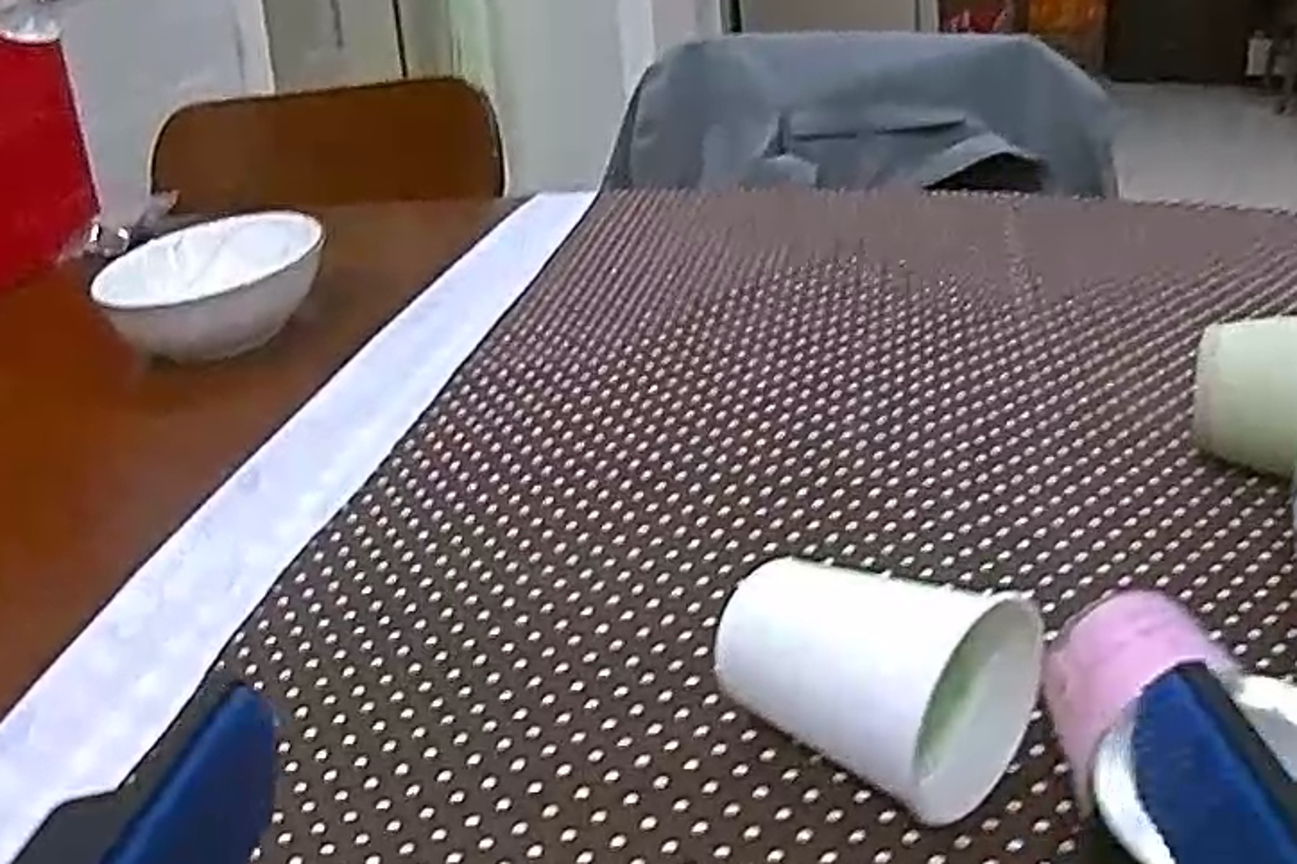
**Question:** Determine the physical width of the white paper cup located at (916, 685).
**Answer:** 0.06 meters

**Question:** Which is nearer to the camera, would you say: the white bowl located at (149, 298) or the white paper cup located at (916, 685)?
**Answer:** the white paper cup

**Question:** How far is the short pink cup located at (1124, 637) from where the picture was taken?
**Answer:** 0.31 meters

